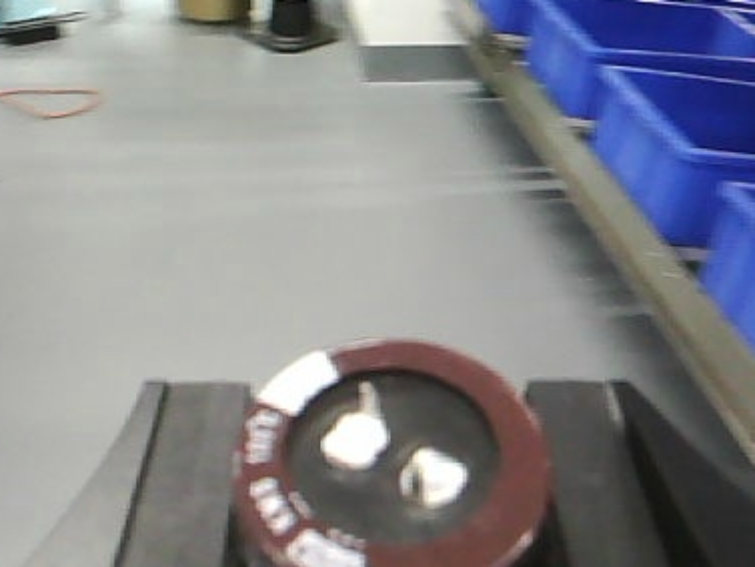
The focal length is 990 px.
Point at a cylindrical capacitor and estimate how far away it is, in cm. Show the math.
Location: (393, 471)
Edge pixels: (239, 518), (543, 518)
Apparent size = 543 − 239 = 304 px
Real size ≈ 3.0 cm
Distance from the camera = focal length × real size / apparent size = 990 × 3.0 / 304 = 9.8 cm
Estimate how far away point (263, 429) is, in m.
0.105
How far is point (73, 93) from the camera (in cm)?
261.9
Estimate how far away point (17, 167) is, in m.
2.262
